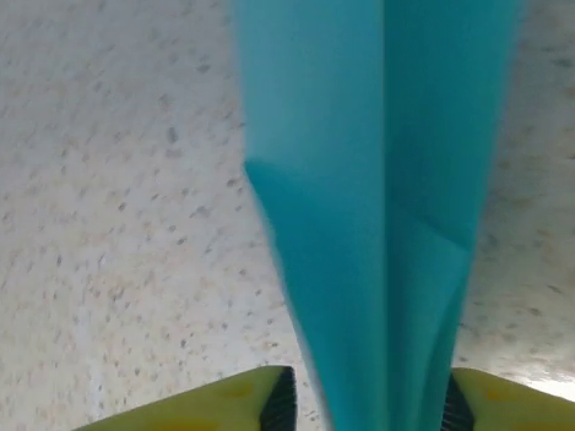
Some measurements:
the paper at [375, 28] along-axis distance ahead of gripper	2.4 inches
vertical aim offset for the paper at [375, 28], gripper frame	up 2.4 inches
